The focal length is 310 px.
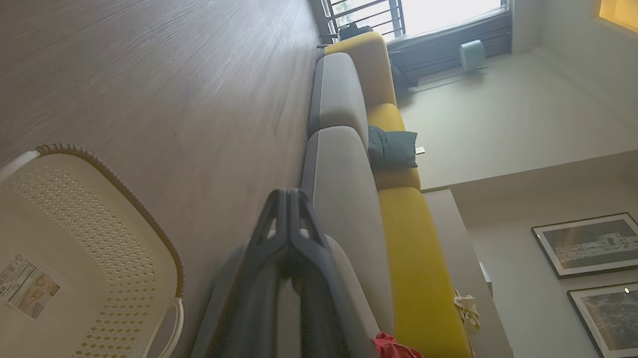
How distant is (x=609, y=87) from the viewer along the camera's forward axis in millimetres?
2694

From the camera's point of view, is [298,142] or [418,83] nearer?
[298,142]

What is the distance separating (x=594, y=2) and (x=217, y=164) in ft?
11.479

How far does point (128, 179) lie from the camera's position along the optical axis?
1.941ft

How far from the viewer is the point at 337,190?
1454 mm

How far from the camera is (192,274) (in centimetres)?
73.3

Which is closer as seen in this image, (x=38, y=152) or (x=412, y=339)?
(x=38, y=152)

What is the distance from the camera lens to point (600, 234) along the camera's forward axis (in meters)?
2.144

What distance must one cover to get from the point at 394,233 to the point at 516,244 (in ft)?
3.444

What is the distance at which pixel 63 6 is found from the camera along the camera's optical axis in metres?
0.509

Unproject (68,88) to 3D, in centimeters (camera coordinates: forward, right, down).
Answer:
(50.1, -44.4, -15.9)

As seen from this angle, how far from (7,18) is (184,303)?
623 mm

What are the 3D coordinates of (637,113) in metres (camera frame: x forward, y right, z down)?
(2.476, 2.513, -0.516)

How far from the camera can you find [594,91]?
9.097 feet

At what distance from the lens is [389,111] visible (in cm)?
278.7

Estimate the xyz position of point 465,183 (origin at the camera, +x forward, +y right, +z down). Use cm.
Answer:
(240.9, 109.1, 2.8)

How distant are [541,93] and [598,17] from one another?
29.33 inches

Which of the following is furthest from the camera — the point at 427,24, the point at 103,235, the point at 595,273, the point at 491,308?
the point at 427,24

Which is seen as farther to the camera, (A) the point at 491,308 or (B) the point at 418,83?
(B) the point at 418,83

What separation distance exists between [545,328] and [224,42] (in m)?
2.270

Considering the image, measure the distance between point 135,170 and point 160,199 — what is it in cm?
8.9

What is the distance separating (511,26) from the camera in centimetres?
337.4

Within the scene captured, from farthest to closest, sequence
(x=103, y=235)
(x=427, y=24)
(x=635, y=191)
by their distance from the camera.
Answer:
1. (x=427, y=24)
2. (x=635, y=191)
3. (x=103, y=235)
